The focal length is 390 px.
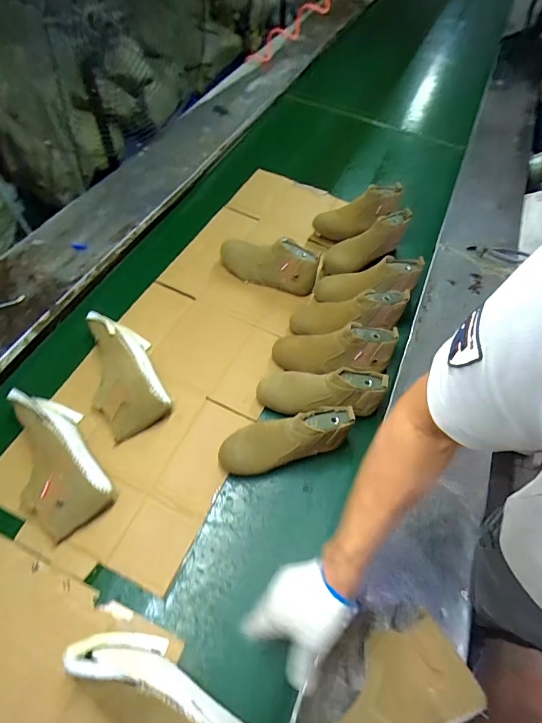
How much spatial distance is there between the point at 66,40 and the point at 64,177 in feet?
2.904

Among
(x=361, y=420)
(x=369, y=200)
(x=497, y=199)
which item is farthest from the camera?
(x=497, y=199)

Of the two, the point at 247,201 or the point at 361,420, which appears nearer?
the point at 361,420

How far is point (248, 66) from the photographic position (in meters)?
1.511

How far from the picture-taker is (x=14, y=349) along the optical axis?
2.695 feet

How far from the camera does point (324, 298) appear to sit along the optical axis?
1039 mm

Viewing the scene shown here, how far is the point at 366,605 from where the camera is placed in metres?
0.626

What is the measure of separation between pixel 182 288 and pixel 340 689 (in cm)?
87.1

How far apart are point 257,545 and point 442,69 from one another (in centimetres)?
244.5

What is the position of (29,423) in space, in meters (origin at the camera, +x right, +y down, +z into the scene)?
(-0.441, 0.113, 0.707)

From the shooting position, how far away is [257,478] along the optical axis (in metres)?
0.777

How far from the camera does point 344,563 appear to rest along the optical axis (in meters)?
0.474

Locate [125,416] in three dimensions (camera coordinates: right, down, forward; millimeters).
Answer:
(-285, 107, 756)

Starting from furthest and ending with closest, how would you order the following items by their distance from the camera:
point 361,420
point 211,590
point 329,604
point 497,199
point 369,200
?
point 497,199, point 369,200, point 361,420, point 211,590, point 329,604

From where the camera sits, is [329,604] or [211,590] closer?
[329,604]

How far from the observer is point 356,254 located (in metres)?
1.101

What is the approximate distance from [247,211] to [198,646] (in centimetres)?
106.2

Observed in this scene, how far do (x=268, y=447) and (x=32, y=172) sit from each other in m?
1.903

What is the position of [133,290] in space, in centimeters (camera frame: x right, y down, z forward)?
(-52.5, -27.0, 147.8)

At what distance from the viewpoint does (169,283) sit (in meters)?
1.022

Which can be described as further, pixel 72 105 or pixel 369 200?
pixel 72 105

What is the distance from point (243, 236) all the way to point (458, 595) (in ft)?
3.349

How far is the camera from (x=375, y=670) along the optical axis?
53.3 centimetres
